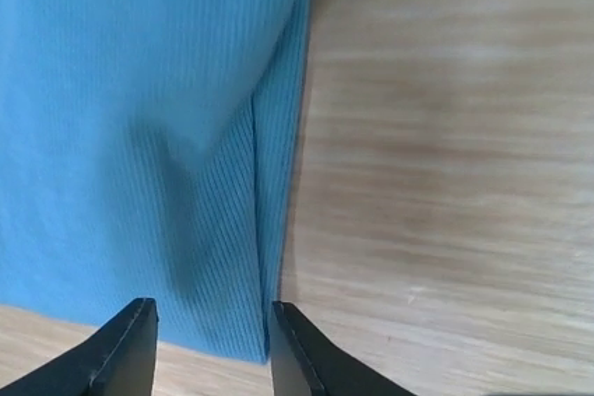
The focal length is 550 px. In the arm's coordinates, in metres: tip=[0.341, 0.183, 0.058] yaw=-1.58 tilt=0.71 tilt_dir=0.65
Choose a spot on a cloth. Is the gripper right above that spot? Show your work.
Cloth: at (116, 49)
Where the gripper would land: (257, 272)
Error right in the picture: about -0.038 m
Error up in the picture: about 0.067 m
Picture right, in the arm's axes = (cos(yaw), sin(yaw)) = (cos(-1.58), sin(-1.58)) = (-0.009, -1.000)
Picture up, in the arm's axes = (-sin(yaw), cos(yaw)) = (1.000, -0.009)
Move = error right * picture right + error up * picture up = -0.038 * (-0.009, -1.000) + 0.067 * (1.000, -0.009) = (0.067, 0.037) m
New position = tip + move = (0.341, 0.183) + (0.067, 0.037) = (0.408, 0.220) m
Length of the move = sqrt(0.067^2 + 0.037^2) = 0.077 m
Lined up (within 0.02 m)? 0.077 >= 0.02, so no
